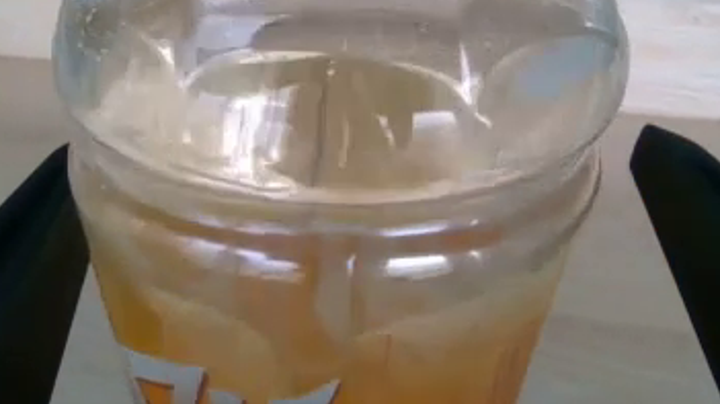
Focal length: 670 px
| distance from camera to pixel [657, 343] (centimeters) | 28.4 |
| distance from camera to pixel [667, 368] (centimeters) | 27.2 |
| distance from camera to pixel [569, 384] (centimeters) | 26.3 |
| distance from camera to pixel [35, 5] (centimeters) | 51.2 |
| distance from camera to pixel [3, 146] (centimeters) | 38.8 |
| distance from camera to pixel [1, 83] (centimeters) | 46.9 |
